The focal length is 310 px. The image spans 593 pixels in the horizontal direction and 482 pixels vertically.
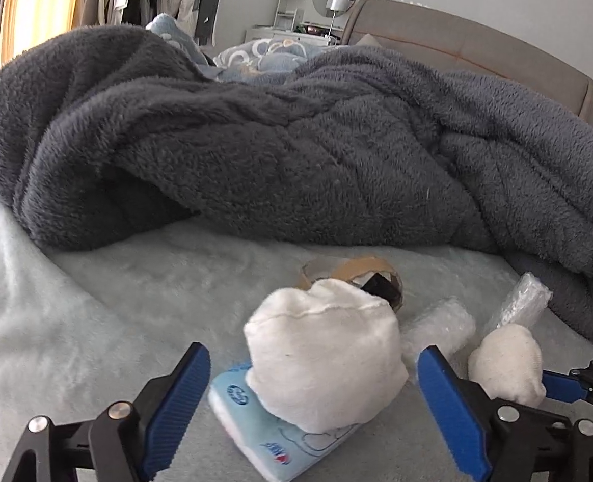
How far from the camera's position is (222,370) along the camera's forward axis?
151 mm

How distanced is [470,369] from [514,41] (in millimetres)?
1944

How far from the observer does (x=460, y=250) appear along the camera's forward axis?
31.3 cm

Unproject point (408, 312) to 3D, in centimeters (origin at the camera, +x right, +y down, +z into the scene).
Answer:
(8.2, 5.2, 21.6)

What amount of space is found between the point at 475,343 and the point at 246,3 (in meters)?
2.534

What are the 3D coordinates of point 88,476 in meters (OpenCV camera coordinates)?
(-0.093, 0.098, 0.083)

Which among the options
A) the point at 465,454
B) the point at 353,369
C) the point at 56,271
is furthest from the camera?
the point at 56,271

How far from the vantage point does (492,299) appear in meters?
0.244

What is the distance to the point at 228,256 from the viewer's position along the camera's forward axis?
238mm

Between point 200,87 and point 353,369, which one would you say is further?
point 200,87

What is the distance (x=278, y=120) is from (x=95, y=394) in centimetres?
26.2

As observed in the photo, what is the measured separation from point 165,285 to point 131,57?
0.694 feet

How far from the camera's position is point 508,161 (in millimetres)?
271

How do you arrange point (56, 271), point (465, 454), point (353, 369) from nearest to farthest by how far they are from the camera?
point (465, 454) → point (353, 369) → point (56, 271)

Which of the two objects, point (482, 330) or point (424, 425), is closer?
point (424, 425)

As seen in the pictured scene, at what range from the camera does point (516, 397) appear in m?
0.117

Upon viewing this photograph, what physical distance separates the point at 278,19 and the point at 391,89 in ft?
7.588

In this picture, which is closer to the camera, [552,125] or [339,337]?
[339,337]

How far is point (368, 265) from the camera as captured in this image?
18.0 centimetres

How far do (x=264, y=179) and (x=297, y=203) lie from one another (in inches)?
1.27

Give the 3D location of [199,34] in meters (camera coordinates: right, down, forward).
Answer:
(-0.599, -1.260, 1.536)

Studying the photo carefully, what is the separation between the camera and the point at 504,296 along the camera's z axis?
25.1cm

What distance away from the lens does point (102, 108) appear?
15.7 cm
